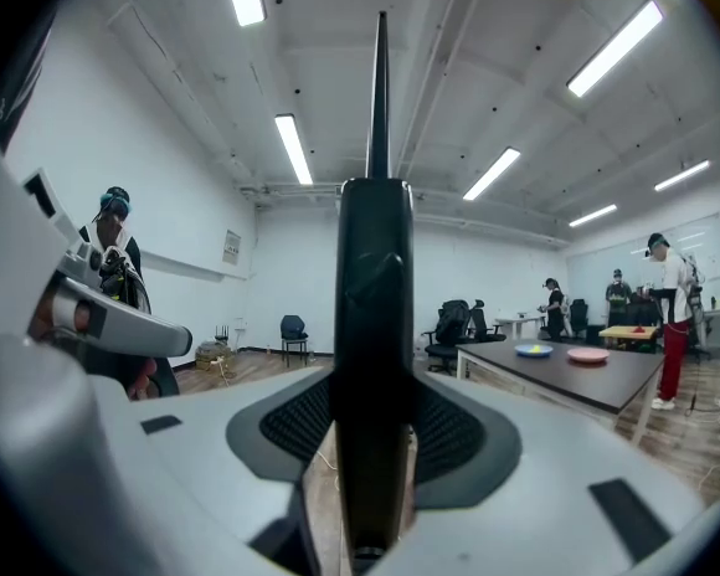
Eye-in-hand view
Determine whether the point at <443, 185> is located at a distance greater than 2 metres from the camera.
a) Yes
b) No
a)
depth of the point at <471, 207>
a) 3.43 metres
b) 4.81 metres
c) 6.75 metres
a)
What is the Euclidean distance between the point at <471, 207> and the point at <450, 363>?
a) 1.28 metres
b) 3.20 metres
c) 2.02 metres
b)
i need the depth for the point at <498, 314>
a) 3.39 metres
b) 7.24 metres
a)
Which is the more distant of the point at <396, 139> and the point at <450, 363>?
a) the point at <450, 363>
b) the point at <396, 139>
a)
